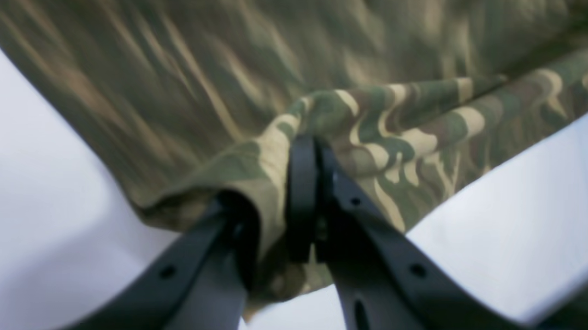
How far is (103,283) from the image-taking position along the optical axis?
246 mm

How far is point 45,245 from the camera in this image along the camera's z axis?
9.82 inches

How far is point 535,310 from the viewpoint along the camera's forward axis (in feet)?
0.827

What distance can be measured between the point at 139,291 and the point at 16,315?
296 millimetres

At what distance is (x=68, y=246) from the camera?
0.817 ft

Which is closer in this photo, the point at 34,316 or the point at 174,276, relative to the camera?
the point at 174,276

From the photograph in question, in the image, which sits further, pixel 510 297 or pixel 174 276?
pixel 510 297

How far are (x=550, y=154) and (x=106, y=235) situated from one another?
1.303ft

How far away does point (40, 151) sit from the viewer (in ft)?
0.841

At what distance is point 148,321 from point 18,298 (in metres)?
0.298

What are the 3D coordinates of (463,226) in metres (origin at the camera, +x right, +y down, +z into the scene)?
(0.150, 0.054, 0.259)

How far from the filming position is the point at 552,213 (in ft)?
0.863

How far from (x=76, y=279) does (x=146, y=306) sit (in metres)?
0.259

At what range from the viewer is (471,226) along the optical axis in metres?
0.259

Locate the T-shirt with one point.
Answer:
(388, 132)

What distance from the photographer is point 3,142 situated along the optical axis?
25.8cm

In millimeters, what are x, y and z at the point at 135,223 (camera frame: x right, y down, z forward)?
(-133, 50, 248)
